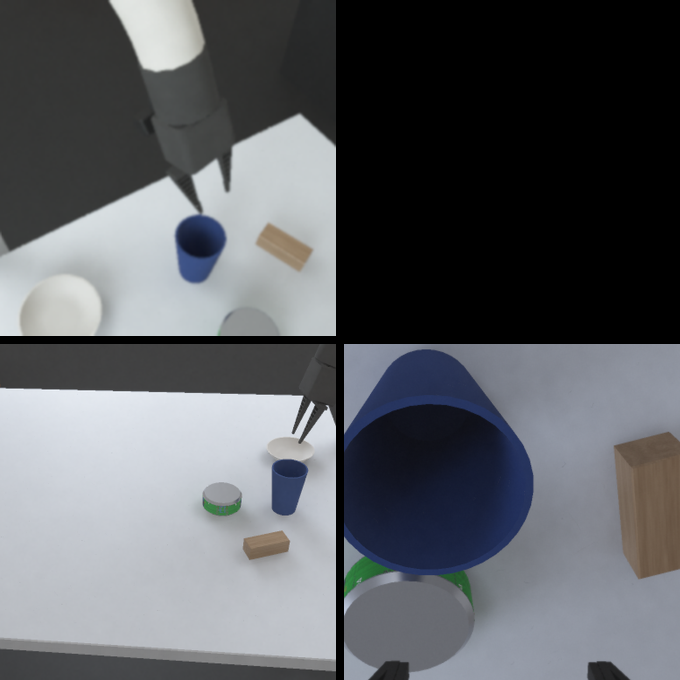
In the real scene, the can seen at x=403, y=616 and the spot at pixel x=679, y=357 are separated by 21.5cm, point to point.
Looking at the cup seen at x=429, y=471 and the can seen at x=403, y=616, the camera sits closer to the cup.
The distance from the camera to the block seen at x=654, y=503 is 28.6cm.
In the real scene, the block seen at x=654, y=503 and the cup seen at x=429, y=471 are separated by 12.9cm, point to point.
